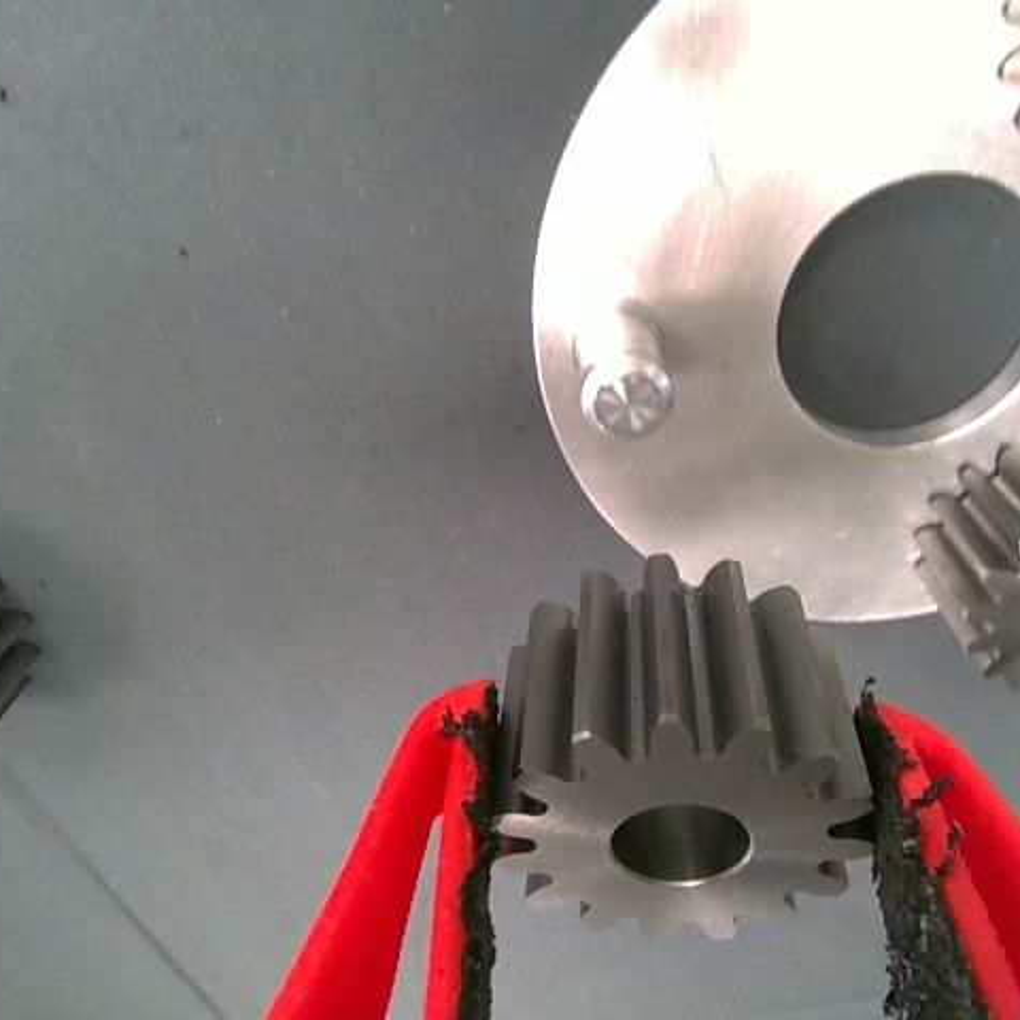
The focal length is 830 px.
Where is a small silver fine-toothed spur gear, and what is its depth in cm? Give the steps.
Position in the image: (681, 776)
Edge pixels: (503, 734), (861, 760)
Size in the image = √((861 - 503)² + (760 - 734)²) = 359 px
Actual size ≈ 3.7 cm
Distance from the camera = focal length · actual size / size in the image = 830 · 3.7 / 359 = 8.6 cm
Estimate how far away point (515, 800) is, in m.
0.085
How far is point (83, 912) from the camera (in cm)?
24.6
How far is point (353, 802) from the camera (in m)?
0.225
